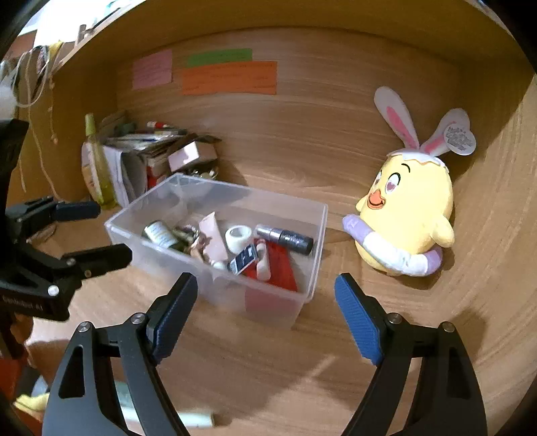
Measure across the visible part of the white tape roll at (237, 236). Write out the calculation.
Physical size: about 4.2 cm
Edge pixels: (227, 245), (251, 228)
Size in the image = sqrt((251 - 227)^2 + (245 - 228)^2) = 29 px
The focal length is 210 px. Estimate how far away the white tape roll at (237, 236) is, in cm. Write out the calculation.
Distance from the camera = focal length * physical size / size in the image = 210 * 4.2 / 29 = 30.4 cm
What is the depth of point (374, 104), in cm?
26.4
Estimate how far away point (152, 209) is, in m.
0.29
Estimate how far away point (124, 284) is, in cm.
22.9
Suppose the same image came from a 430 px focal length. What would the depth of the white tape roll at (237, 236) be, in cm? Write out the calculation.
Distance from the camera = focal length * physical size / size in the image = 430 * 4.2 / 29 = 62.3 cm
